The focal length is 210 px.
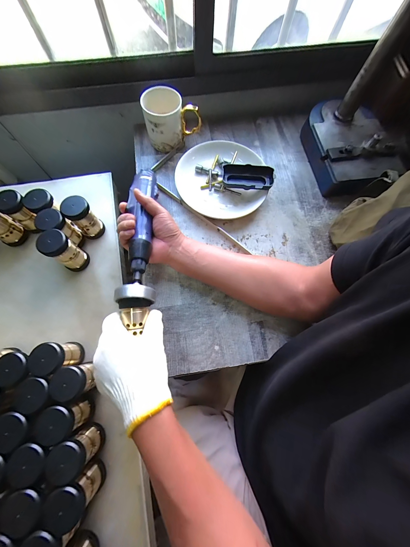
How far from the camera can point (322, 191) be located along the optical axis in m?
0.497

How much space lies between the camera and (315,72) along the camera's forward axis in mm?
493

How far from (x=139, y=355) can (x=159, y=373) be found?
35mm

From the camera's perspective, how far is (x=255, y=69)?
462 mm

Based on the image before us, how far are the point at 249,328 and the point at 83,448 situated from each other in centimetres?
30.0

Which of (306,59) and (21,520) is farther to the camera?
(306,59)

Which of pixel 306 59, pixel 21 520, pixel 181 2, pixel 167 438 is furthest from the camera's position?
pixel 306 59

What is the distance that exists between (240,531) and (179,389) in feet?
1.031

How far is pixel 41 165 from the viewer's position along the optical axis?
0.584 m

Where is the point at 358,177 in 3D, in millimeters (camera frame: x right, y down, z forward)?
(328, -206, 450)

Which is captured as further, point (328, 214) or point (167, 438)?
point (328, 214)

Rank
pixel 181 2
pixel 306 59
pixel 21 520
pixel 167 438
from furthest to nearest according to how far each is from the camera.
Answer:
1. pixel 306 59
2. pixel 181 2
3. pixel 21 520
4. pixel 167 438

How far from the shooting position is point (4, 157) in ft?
1.790

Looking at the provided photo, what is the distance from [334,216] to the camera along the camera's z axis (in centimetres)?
48.0

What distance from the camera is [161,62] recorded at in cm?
45.4

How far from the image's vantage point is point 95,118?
497mm

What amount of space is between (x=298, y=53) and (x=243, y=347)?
2.081ft

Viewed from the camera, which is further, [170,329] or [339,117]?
[339,117]

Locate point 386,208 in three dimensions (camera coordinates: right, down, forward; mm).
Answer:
(306, -109, 354)

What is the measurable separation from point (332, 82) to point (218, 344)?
70.2cm

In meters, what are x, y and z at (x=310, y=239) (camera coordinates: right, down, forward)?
(0.230, -0.074, 0.459)

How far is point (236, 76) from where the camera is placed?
476 millimetres

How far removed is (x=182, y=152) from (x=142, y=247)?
300 millimetres
